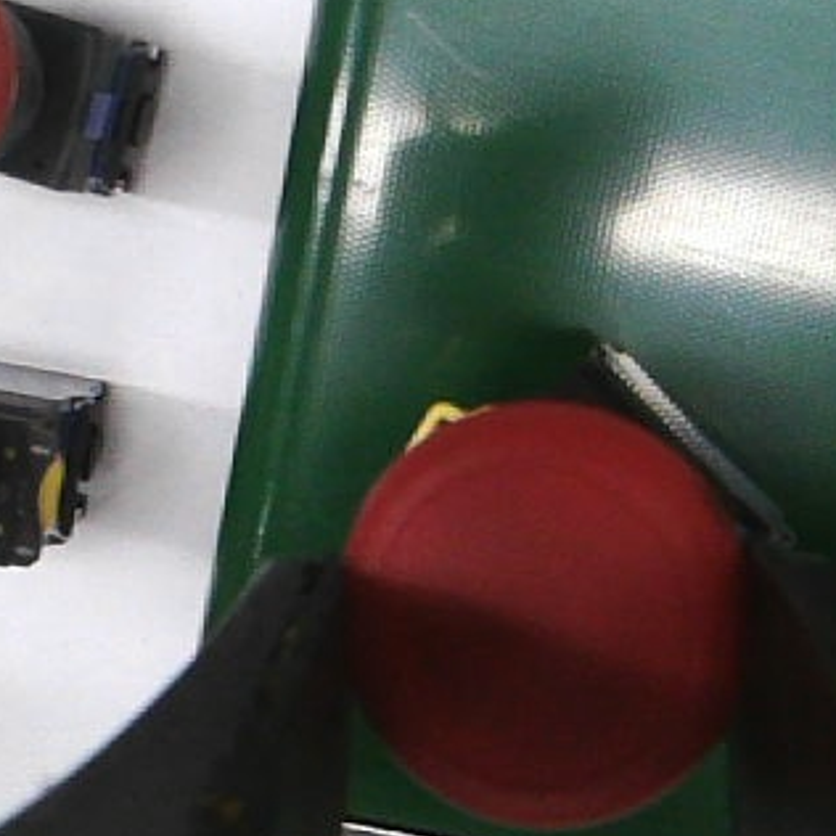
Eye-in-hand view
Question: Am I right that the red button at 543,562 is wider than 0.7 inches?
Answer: yes

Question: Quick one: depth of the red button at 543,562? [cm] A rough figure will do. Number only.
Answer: 12

